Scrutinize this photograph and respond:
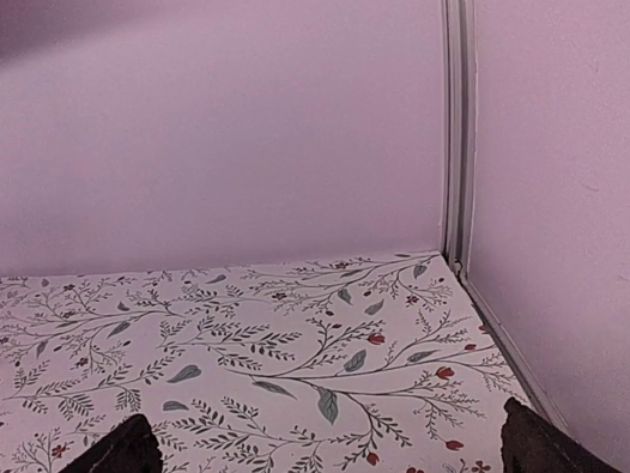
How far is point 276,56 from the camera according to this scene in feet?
1.428

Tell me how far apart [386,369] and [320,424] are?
0.078 metres

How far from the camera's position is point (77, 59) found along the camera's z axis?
1.369ft

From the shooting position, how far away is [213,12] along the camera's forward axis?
41.0 cm

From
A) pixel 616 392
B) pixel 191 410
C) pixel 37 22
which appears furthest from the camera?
pixel 37 22

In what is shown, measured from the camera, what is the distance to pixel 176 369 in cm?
33.9

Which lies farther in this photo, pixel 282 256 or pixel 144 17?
pixel 282 256

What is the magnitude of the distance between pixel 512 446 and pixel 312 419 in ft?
0.712

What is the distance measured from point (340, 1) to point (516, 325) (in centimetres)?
40.0

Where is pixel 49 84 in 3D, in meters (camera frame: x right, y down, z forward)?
(-0.344, -0.194, 0.426)

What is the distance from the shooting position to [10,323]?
405mm

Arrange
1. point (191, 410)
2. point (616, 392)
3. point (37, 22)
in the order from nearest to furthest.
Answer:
point (616, 392) < point (191, 410) < point (37, 22)

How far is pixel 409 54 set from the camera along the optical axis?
43.9cm

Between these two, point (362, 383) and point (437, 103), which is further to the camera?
point (437, 103)

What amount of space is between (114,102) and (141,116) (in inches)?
1.66

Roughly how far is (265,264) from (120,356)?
0.768 feet

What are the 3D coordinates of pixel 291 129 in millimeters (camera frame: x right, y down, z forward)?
(-28, -126, 471)

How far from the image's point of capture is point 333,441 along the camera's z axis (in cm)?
26.1

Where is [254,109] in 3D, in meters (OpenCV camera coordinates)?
(-0.071, -0.148, 0.459)

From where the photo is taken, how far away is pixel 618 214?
220mm

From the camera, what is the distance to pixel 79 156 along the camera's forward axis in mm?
467

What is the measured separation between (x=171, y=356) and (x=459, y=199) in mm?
380

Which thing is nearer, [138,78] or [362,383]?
[362,383]
